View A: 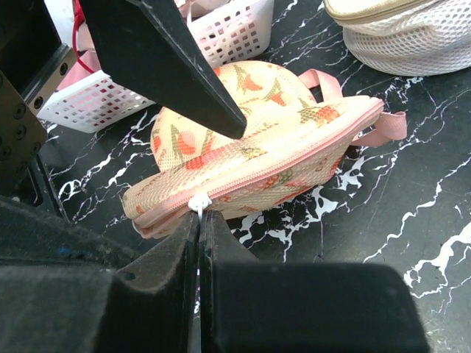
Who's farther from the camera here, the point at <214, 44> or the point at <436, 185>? The point at <214, 44>, by depth.
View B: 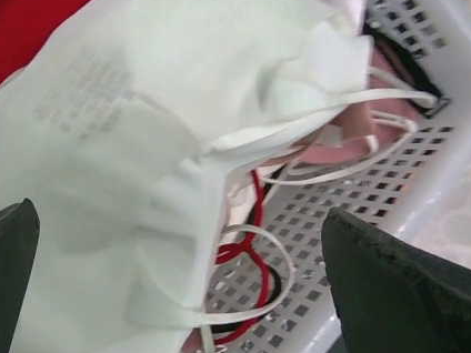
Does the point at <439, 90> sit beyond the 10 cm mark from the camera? Yes.
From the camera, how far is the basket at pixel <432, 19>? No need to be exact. The basket at pixel <432, 19> sits about 31 cm away.
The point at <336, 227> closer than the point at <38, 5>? Yes.
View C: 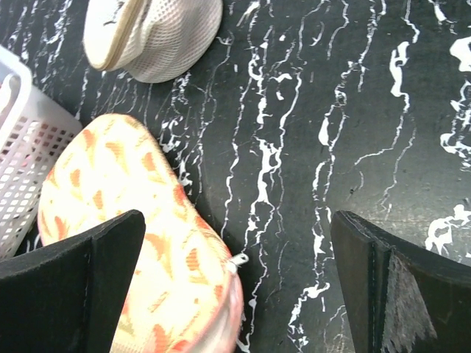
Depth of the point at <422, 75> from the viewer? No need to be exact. Depth: 26 cm.
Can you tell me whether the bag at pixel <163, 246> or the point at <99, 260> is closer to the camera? The point at <99, 260>, it seems.
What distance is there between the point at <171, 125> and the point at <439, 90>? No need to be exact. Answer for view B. 20 cm or so.
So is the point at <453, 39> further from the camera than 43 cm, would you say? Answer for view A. No.
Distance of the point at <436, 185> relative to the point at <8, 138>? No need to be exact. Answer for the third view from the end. approx 31 cm
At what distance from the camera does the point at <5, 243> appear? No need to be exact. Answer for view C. I'd estimate 43 cm.
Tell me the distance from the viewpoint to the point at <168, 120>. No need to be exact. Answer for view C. The point at <168, 120> sits about 39 cm away.
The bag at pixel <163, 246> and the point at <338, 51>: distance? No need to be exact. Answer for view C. 25 cm
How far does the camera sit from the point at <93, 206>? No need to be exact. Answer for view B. Estimated at 20 cm.
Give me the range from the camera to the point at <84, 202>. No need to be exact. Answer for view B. About 20 cm from the camera.
